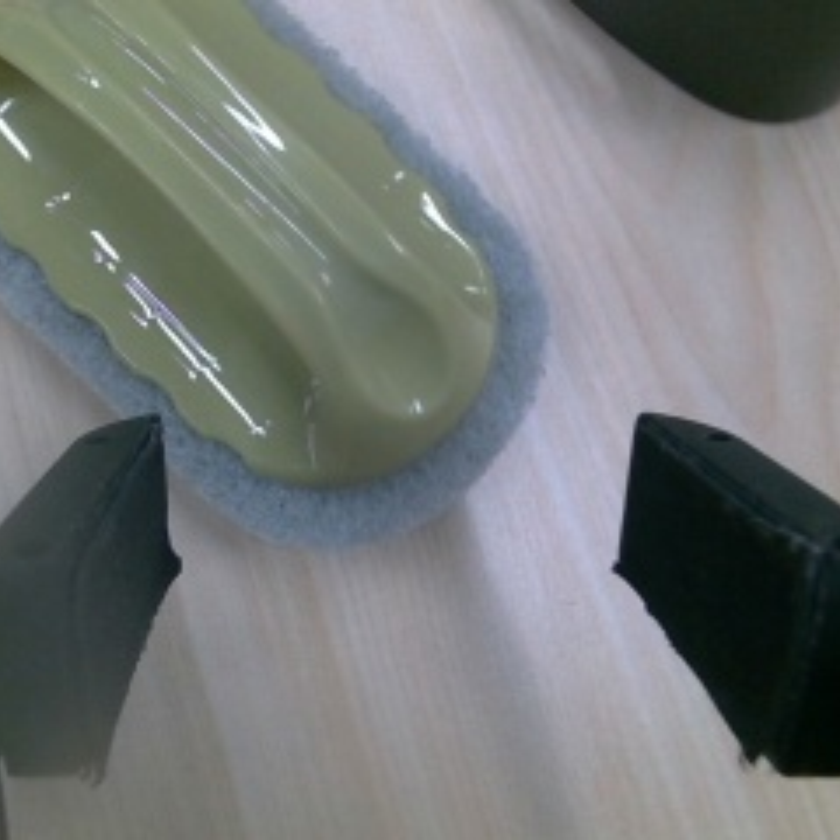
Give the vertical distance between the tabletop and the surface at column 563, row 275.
0.0cm
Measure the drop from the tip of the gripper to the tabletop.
5.1cm
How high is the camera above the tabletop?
16.3cm
